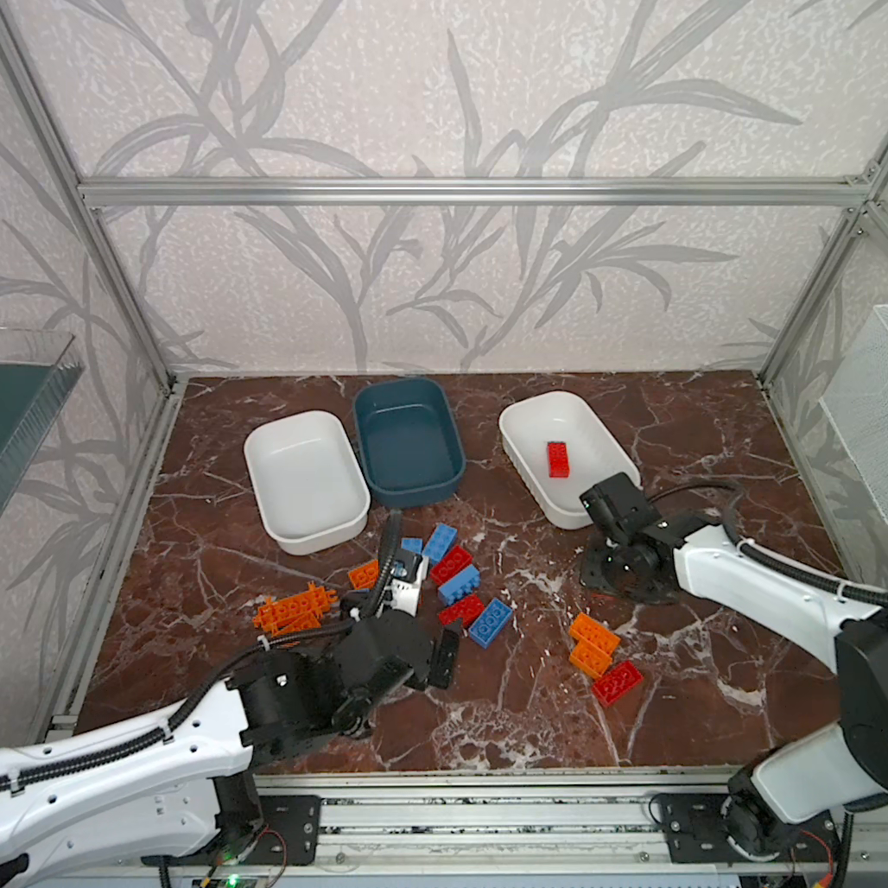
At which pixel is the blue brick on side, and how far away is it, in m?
(456, 587), 0.925 m
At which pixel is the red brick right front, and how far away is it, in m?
(609, 687), 0.845 m
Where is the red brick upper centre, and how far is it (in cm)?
(458, 557), 96.4 cm
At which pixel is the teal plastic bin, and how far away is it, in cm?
(413, 441), 109.9 cm
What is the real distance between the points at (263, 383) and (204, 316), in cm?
16.2
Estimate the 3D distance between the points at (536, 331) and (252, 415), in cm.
55.3
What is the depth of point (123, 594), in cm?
94.8
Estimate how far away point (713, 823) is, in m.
0.751
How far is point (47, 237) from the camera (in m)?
0.925
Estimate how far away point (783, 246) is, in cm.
106.1
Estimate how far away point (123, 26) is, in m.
0.806
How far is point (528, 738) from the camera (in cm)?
82.1
